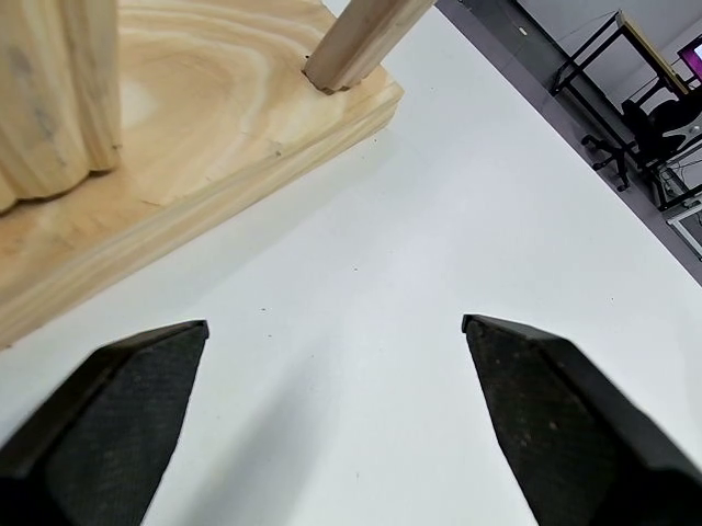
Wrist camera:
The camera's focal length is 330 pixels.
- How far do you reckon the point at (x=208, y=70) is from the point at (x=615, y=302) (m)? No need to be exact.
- 0.32 m
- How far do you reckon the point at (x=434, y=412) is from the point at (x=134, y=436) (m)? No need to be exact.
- 0.12 m
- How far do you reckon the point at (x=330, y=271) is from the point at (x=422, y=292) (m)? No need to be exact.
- 0.06 m
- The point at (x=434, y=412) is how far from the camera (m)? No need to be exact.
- 0.15 m
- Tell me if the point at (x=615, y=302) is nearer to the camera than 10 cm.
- no
